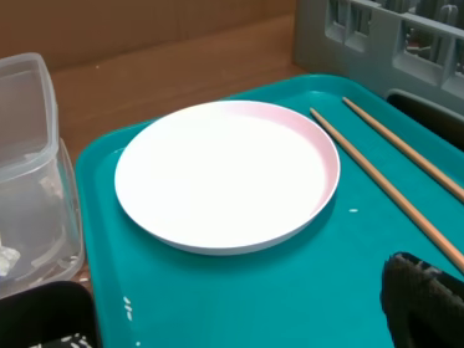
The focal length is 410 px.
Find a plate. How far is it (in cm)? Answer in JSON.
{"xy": [228, 169], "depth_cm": 35.0}
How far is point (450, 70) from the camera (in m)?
0.336
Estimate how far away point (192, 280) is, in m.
0.276
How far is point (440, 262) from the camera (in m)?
0.261
